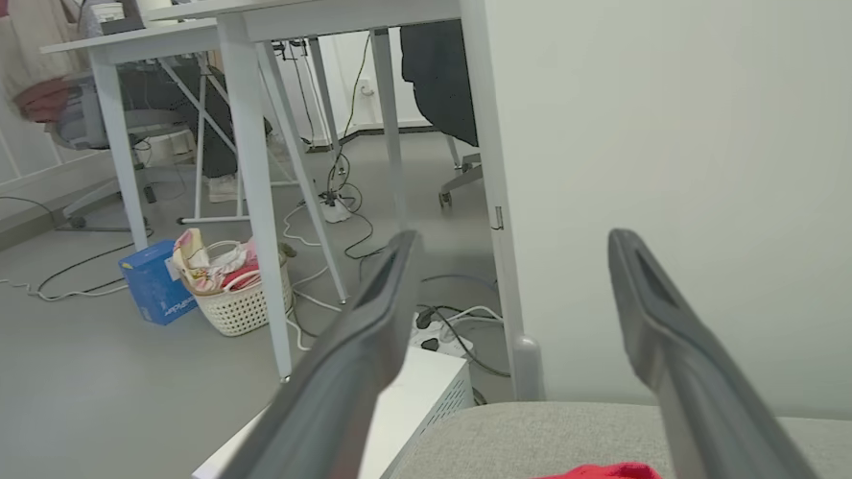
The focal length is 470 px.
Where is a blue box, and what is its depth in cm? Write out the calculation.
Pixel: (165, 302)
Endpoints: (144, 250), (174, 320)
Span in pixels = sqrt((174 - 144)^2 + (320 - 250)^2) = 76 px
Physical span: about 21.2 cm
Depth = focal length * physical span / span in pixels = 470 * 21.2 / 76 = 131.1 cm
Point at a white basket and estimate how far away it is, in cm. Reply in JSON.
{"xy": [233, 309], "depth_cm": 117.7}
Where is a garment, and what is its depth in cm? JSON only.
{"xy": [20, 2], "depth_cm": 161.6}
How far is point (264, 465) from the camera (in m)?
0.057
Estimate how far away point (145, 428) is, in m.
0.936
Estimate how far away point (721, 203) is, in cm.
50.9
